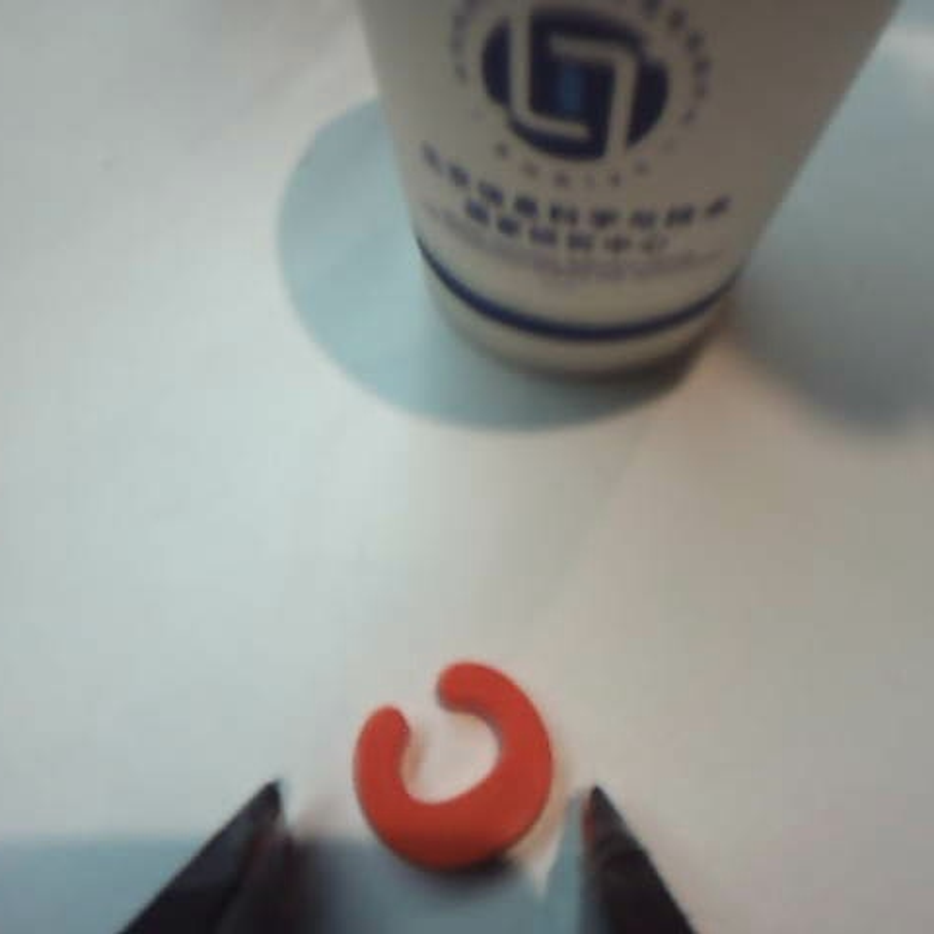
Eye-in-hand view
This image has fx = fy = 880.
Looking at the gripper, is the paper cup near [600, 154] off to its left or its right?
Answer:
Right, as far as I can tell.
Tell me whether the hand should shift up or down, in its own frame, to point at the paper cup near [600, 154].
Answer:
Move the gripper up.
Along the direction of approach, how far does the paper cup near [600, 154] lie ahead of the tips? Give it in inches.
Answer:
About 1.1 in, forward only.
